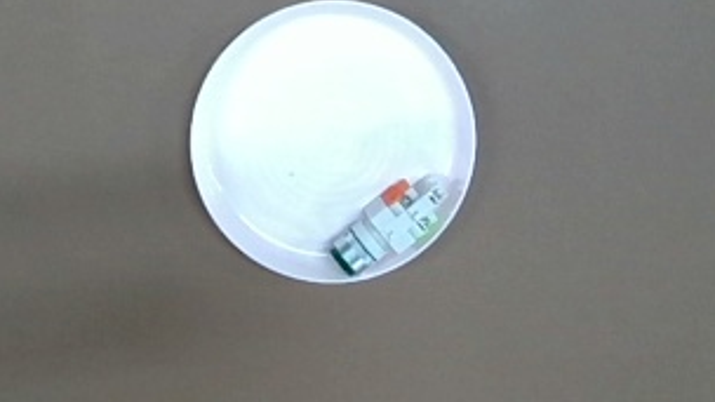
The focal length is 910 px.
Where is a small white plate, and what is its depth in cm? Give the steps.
Position in the image: (335, 102)
Opposite edges: (191, 141), (473, 141)
Size in the image = 473 - 191 = 282 px
Actual size ≈ 18.3 cm
Depth = focal length * actual size / size in the image = 910 * 18.3 / 282 = 59.1 cm
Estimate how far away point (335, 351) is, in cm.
61.9
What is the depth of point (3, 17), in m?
0.597
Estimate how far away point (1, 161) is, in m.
0.607
